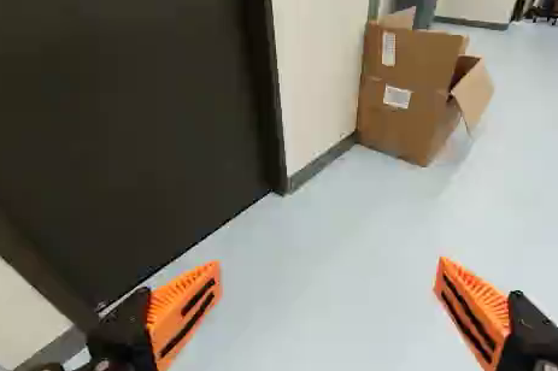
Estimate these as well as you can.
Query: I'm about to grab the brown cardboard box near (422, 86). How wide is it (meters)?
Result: 0.74
